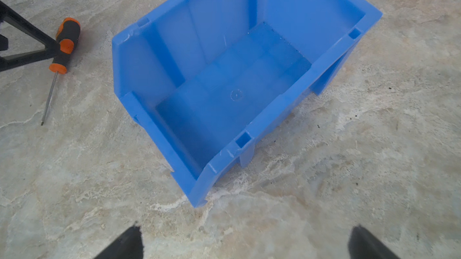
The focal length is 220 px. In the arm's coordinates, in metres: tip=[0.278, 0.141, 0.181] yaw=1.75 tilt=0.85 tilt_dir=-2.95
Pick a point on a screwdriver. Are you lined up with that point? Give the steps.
Screwdriver: pixel (68, 31)
Going straight down, the gripper lands at: (247, 218)
Offset right in the image ≈ -0.256 m
Offset up in the image ≈ 0.233 m
Image right, in the arm's axes = (cos(yaw), sin(yaw)) = (cos(1.75), sin(1.75)) = (-0.178, 0.984)
Image up, in the arm's axes = (-sin(yaw), cos(yaw)) = (-0.984, -0.178)
Move = offset right × image right + offset up × image up = -0.256 × (-0.178, 0.984) + 0.233 × (-0.984, -0.178) = (-0.184, -0.293) m
Target = tip + move = (0.278, 0.141) + (-0.184, -0.293) = (0.094, -0.152) m
Distance to move = √((-0.184)² + (-0.293)²) = 0.346 m
Lined up (within 0.02 m)? 0.346 ≥ 0.02, so no
